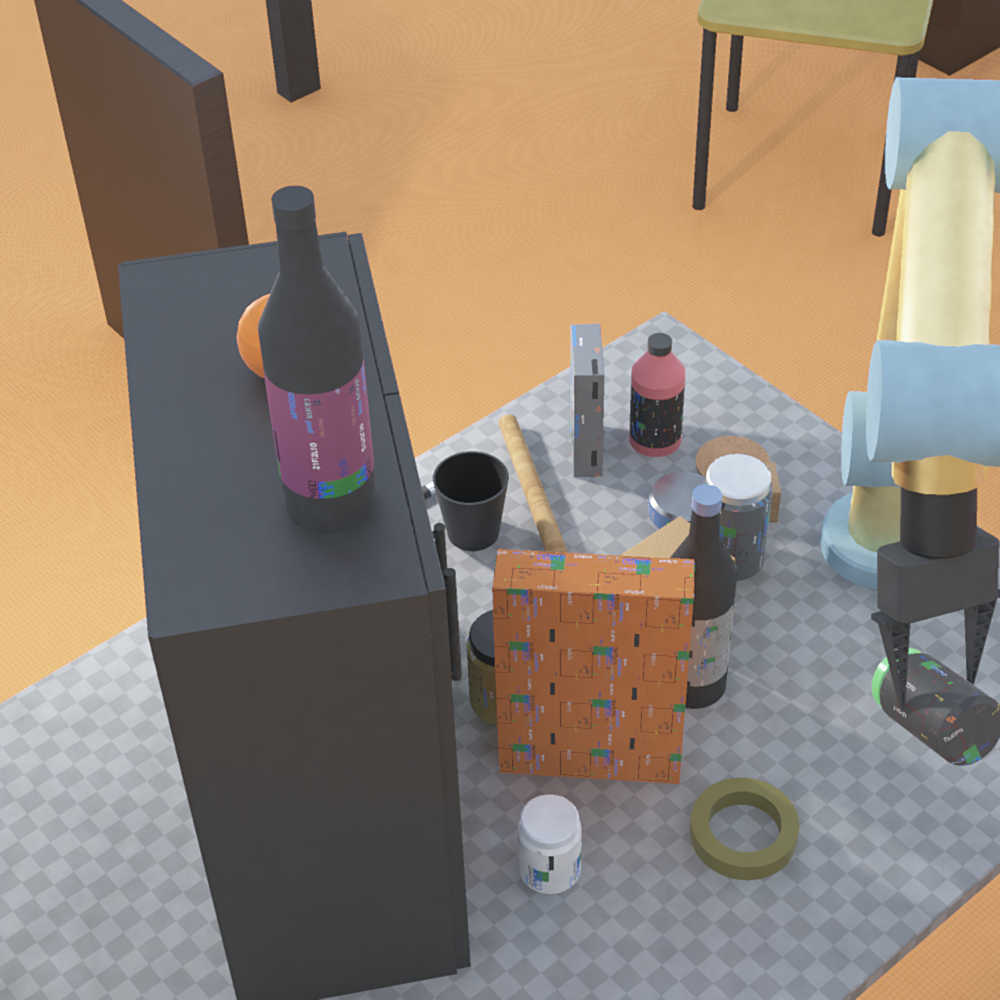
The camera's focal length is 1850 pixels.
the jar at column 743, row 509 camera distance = 2.10 meters
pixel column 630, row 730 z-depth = 1.93 meters
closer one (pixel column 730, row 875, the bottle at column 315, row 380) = the bottle at column 315, row 380
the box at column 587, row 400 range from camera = 2.23 meters
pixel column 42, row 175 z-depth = 4.07 meters
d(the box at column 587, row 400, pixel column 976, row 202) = 0.64 meters
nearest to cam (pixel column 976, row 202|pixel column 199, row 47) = pixel column 976, row 202
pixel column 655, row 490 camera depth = 2.26 meters
